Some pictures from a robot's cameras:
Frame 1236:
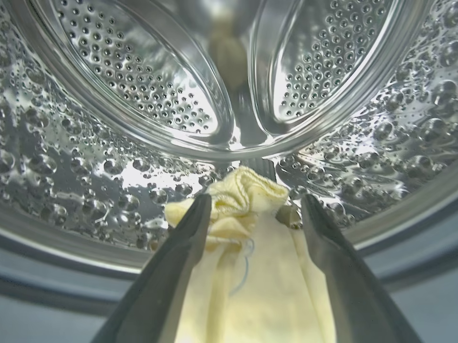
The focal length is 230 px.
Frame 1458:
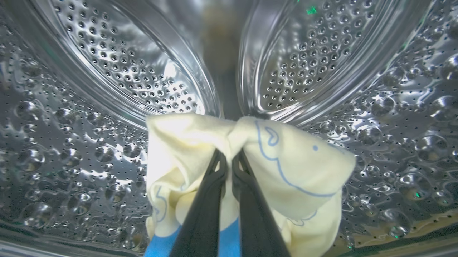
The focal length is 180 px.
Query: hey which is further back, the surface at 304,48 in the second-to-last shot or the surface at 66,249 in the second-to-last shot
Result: The surface at 304,48 in the second-to-last shot
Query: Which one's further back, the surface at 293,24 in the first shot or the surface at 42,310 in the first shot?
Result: The surface at 293,24 in the first shot
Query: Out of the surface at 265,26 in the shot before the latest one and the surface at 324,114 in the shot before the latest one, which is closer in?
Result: The surface at 265,26 in the shot before the latest one
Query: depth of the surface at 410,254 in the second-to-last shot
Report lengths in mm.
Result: 118 mm
